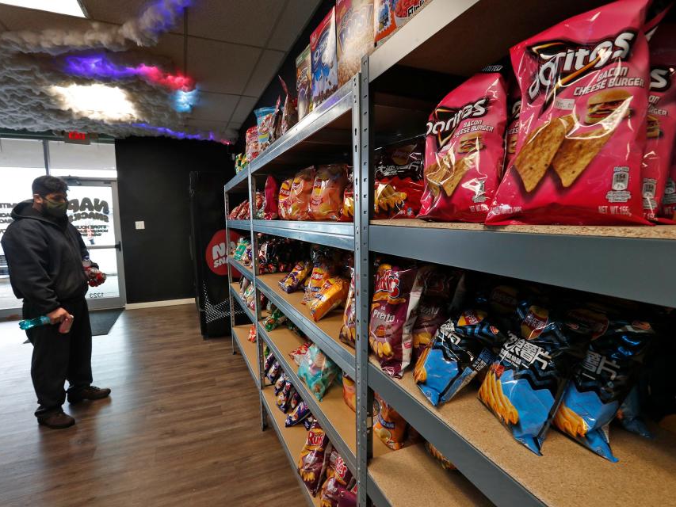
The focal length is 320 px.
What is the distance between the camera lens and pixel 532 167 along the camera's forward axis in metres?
0.49

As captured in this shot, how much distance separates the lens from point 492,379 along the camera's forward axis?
24.5 inches

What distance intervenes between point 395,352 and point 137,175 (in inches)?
236

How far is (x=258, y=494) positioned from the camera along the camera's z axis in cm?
172

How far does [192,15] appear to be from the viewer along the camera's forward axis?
2.29 metres

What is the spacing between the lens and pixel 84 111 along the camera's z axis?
3852mm

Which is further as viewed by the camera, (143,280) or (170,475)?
(143,280)

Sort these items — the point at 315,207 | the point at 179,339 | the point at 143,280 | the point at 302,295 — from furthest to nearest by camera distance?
the point at 143,280
the point at 179,339
the point at 302,295
the point at 315,207

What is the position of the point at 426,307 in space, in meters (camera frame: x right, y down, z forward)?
(0.24, 0.15, 0.86)

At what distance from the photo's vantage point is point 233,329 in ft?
11.0

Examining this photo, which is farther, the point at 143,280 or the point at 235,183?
the point at 143,280

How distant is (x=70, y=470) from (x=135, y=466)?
0.39 metres

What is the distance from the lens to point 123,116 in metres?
4.09

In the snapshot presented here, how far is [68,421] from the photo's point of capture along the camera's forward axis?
2323 mm

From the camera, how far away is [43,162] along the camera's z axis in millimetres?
5089

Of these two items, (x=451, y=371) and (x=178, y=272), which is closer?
(x=451, y=371)

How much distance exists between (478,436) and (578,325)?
0.27 metres

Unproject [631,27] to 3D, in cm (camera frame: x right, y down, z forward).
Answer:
(37, -29, 41)

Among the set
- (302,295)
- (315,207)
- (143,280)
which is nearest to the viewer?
(315,207)

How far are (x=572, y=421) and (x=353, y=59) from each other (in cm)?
105

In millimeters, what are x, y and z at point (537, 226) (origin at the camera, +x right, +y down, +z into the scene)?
(289, -40, 466)

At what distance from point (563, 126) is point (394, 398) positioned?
0.63m

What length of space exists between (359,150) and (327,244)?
1.07ft
